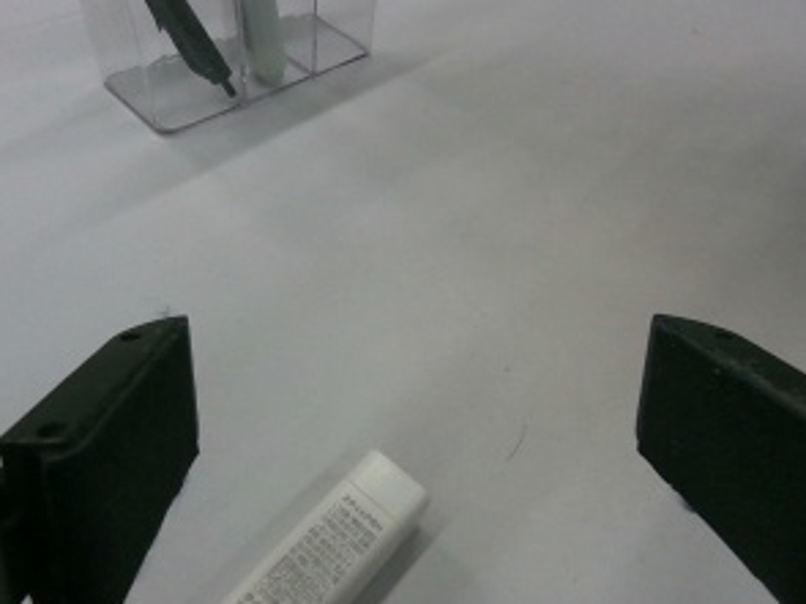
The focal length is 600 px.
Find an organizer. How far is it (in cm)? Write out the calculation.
Pixel: (285, 25)
Edge pixels: (96, 56), (364, 56)
Size in the image = 364 - 96 = 268 px
Real size ≈ 13.0 cm
Distance from the camera = focal length × real size / size in the image = 600 × 13.0 / 268 = 29.1 cm
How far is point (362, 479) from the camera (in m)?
0.147
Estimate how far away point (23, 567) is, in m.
0.064
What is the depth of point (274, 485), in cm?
16.6
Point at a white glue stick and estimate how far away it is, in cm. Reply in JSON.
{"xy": [293, 597], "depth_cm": 12.9}
